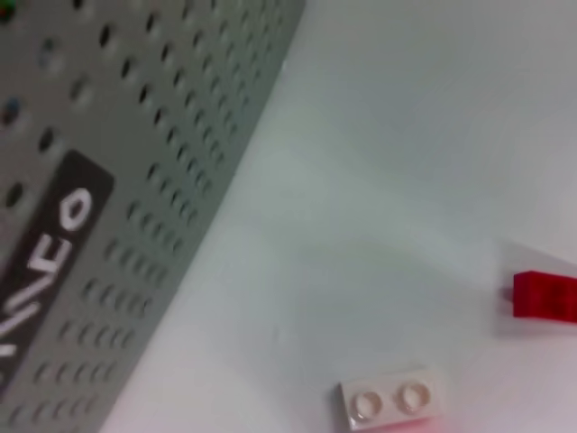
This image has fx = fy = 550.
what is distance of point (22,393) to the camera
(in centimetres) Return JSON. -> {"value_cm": 11.9}
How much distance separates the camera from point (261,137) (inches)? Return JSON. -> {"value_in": 8.5}
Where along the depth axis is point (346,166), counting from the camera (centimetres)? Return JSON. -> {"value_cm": 21.1}
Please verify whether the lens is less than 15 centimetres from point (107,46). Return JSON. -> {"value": true}
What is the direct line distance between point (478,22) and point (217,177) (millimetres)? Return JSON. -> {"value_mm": 126}
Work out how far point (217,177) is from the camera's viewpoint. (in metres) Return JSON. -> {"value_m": 0.181}
